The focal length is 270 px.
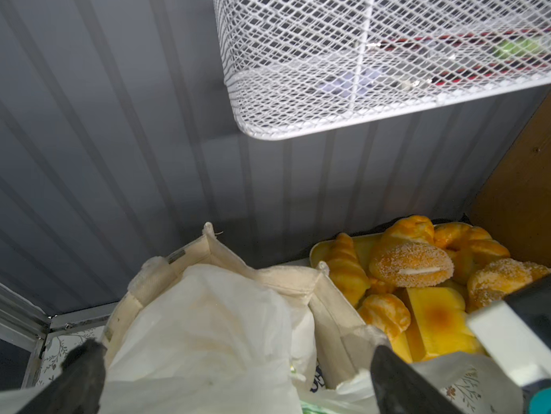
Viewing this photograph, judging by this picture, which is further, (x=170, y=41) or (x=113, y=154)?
(x=113, y=154)

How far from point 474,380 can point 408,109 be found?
39.4 centimetres

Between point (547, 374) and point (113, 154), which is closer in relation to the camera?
point (547, 374)

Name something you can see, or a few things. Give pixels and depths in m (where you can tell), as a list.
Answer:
- bread tray (318, 252): 0.504 m
- white mesh basket (391, 51)
- plastic bag (204, 342)

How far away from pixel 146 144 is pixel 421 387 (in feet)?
0.992

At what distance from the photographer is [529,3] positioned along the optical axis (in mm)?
172

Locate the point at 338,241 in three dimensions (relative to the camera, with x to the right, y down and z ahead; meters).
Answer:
(0.106, 0.058, 0.499)

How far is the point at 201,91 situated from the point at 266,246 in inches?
11.43

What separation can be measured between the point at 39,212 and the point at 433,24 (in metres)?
0.424

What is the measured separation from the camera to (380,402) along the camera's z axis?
94mm

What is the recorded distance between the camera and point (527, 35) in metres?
0.191

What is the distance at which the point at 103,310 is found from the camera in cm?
46.4

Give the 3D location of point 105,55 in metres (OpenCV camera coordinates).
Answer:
(-0.152, -0.126, 0.219)

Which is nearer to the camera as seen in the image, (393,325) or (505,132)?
(393,325)

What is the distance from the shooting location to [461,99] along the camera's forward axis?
7.45 inches

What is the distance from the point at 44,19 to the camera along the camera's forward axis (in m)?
0.189

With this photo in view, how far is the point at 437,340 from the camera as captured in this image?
0.385 metres

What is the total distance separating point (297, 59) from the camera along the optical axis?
0.145m
